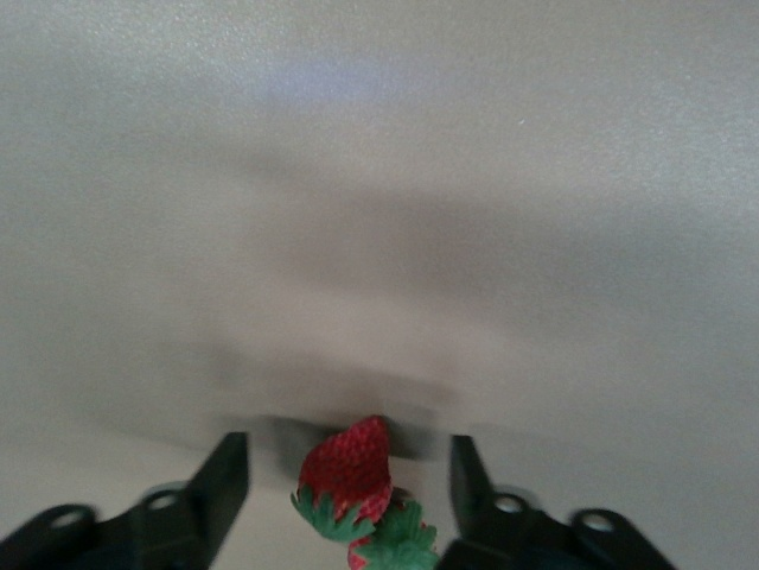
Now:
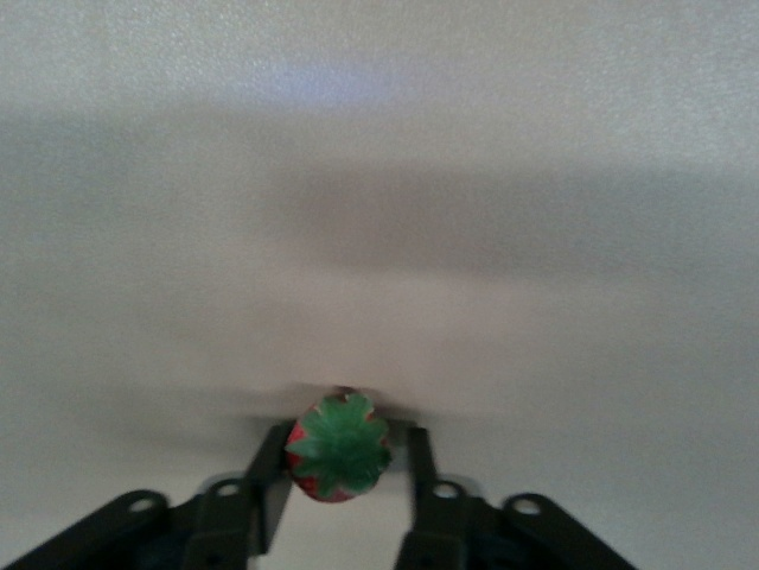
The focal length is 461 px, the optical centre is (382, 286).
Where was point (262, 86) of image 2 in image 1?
[401, 247]
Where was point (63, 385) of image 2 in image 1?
[160, 449]
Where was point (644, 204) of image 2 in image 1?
[698, 391]
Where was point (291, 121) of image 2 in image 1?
[417, 279]
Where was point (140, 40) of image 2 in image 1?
[306, 195]
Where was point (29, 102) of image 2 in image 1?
[198, 225]
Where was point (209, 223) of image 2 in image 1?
[326, 344]
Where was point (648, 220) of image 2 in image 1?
[698, 403]
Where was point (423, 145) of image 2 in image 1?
[524, 316]
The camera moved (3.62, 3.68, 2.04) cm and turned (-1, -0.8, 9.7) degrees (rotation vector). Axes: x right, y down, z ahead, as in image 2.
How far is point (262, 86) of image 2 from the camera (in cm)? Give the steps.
Match in image 1: (401, 247)
Lens distortion: small
With the camera's turn undone = (401, 247) rotated by (1, 0.8, -9.7) degrees = (400, 236)
Parallax in y = 236 − 86 = 150 px
Pixels from centre = 236 − 286 = -50 px
Depth = (focal length × move down − pixels from centre × move ahead) ÷ parallax = (461 × 3.68 − (-50) × 2.04) ÷ 150 = (1696.48 − (-102)) ÷ 150 = 1798.48 ÷ 150 = 12.0 cm
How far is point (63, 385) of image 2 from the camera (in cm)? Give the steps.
Match in image 1: (160, 449)
Lens distortion: small
With the camera's turn undone = (160, 449) rotated by (1, 0.8, -9.7) degrees = (199, 473)
Parallax in x = 199 − 63 = 136 px
Pixels from centre = 199 − 382 = -183 px
Depth = (focal length × move right − pixels from centre × move ahead) ÷ parallax = (461 × 3.62 − (-183) × 2.04) ÷ 136 = (1668.82 − (-373.32)) ÷ 136 = 2042.14 ÷ 136 = 15.0 cm
